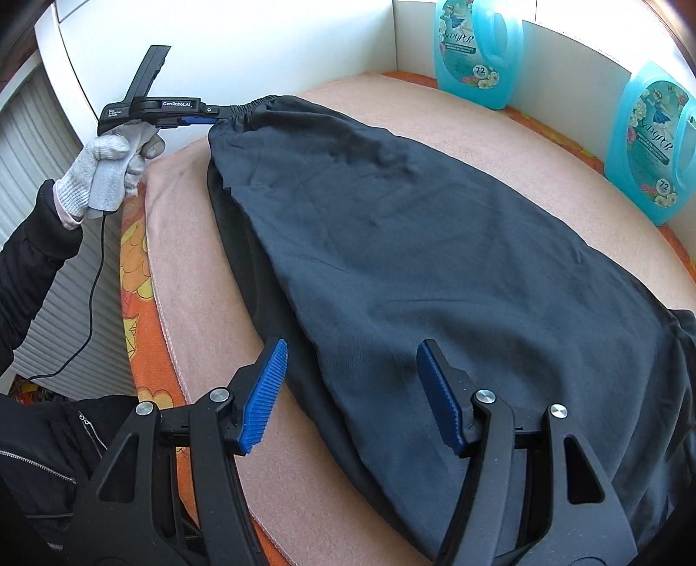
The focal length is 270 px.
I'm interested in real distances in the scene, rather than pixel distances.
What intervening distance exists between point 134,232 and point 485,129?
0.453 m

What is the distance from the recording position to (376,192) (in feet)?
0.684

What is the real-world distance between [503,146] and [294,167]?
237 millimetres

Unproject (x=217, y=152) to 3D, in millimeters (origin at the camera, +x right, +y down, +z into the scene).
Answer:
(-153, -142, 264)

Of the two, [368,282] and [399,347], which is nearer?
[399,347]

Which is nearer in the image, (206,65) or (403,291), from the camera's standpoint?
(403,291)

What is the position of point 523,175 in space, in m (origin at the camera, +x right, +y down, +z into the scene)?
(0.179, -0.100, 0.217)

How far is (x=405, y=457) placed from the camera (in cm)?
10.0

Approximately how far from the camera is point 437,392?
8.4cm

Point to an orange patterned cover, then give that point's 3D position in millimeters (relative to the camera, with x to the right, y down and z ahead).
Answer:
(139, 279), at (-200, 5, 200)

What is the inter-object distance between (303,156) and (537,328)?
24.9 cm

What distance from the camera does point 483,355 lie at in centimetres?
12.9

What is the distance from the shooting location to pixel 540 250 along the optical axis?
6.47 inches

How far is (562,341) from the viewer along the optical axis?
0.120 meters

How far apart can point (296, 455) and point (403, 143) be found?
26.7 centimetres

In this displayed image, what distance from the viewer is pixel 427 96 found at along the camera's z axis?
34.7 centimetres

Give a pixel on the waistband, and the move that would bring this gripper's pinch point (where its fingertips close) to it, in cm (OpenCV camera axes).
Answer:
(256, 103), offset (-13.5, -28.6, 18.9)

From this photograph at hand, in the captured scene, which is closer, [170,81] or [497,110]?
[170,81]

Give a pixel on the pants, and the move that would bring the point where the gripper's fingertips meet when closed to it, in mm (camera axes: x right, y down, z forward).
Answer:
(435,244), offset (58, -56, 46)

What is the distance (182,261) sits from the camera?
7.97 inches
